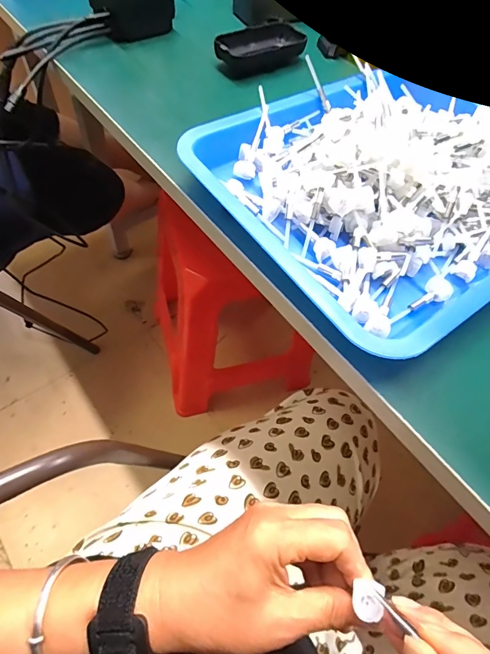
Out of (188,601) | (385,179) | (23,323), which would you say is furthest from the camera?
(23,323)

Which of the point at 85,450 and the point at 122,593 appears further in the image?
the point at 85,450

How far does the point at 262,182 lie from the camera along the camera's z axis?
1.120ft

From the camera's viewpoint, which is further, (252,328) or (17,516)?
(252,328)

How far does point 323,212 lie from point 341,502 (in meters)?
0.332

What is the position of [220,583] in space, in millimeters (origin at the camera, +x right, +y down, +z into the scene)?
(-13, 139, 215)

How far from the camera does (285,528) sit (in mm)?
221

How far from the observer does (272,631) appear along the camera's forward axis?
0.691ft

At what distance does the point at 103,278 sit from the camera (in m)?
1.252

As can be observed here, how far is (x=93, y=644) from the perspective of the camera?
219mm

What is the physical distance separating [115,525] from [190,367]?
443 mm

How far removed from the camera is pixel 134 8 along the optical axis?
1.497 ft

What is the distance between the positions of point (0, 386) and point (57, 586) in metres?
0.937

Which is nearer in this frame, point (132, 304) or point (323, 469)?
point (323, 469)

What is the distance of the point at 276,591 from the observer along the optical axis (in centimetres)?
22.1

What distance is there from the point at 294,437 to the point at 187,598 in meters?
0.279

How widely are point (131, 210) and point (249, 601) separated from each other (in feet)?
3.730

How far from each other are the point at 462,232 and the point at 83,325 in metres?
0.947

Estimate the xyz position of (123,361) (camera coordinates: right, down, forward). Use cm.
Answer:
(-32.8, 9.4, 107.1)

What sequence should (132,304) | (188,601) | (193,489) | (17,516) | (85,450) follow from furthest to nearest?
(132,304) > (17,516) > (193,489) > (85,450) > (188,601)

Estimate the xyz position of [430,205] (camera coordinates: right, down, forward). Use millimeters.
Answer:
(148, -97, 318)

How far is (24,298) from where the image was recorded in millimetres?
982

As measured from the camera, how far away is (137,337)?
1105 mm
